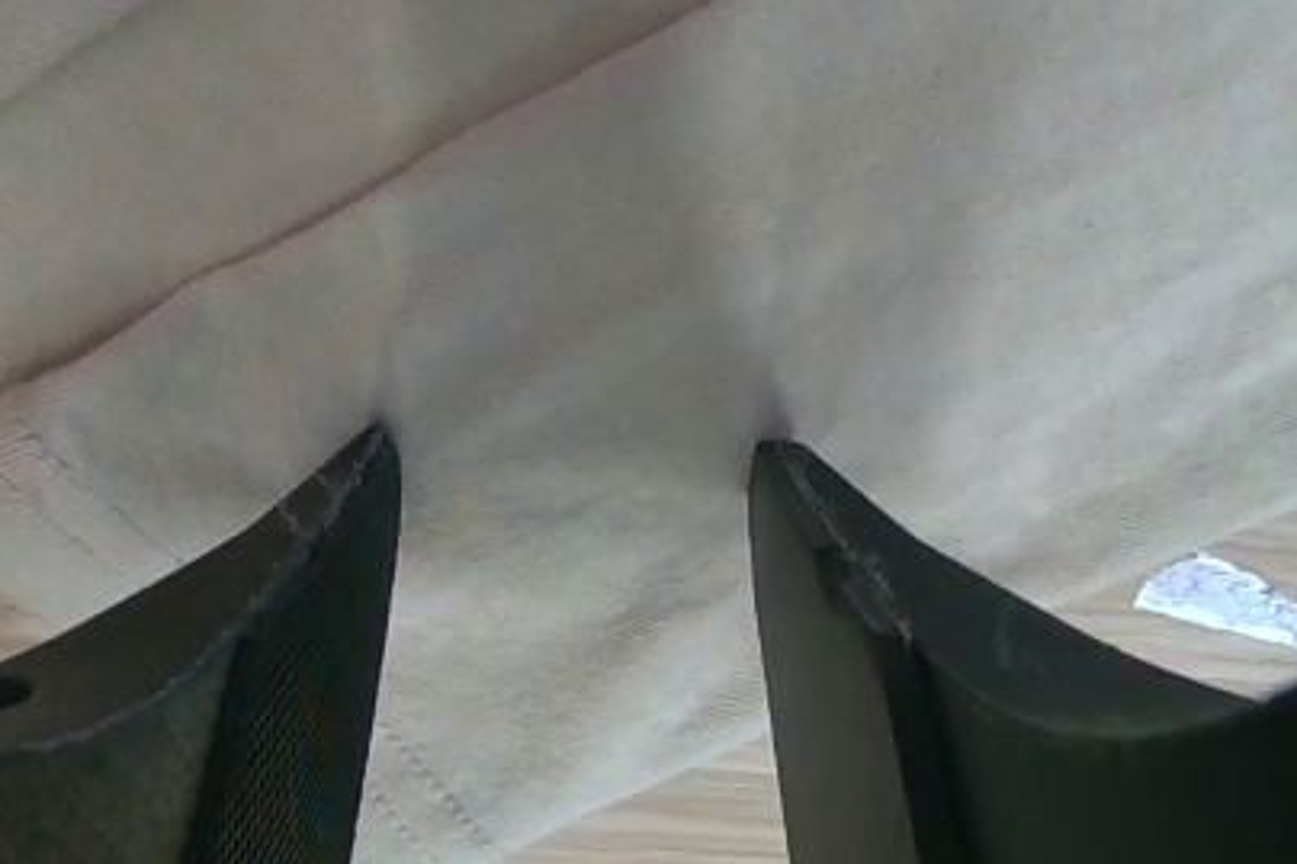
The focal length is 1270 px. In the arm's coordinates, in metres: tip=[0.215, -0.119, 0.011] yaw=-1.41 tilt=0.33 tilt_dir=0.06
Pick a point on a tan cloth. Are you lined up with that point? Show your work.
Tan cloth: pixel (1016, 40)
Where the gripper would land: (581, 464)
Gap right in the picture ~ 0.044 m
Gap up in the picture ~ 0.052 m
Picture right, in the arm's axes = (cos(yaw), sin(yaw)) = (cos(-1.41), sin(-1.41)) = (0.160, -0.987)
Picture up, in the arm's axes = (-sin(yaw), cos(yaw)) = (0.987, 0.160)
Move = gap right * picture right + gap up * picture up = 0.044 * (0.160, -0.987) + 0.052 * (0.987, 0.160) = (0.058, -0.035) m
Goal = tip + move = (0.215, -0.119) + (0.058, -0.035) = (0.273, -0.154) m
Length of the move = sqrt(0.058**2 + (-0.035)**2) = 0.068 m
Lined up (within 0.02 m)? 0.068 >= 0.02, so no
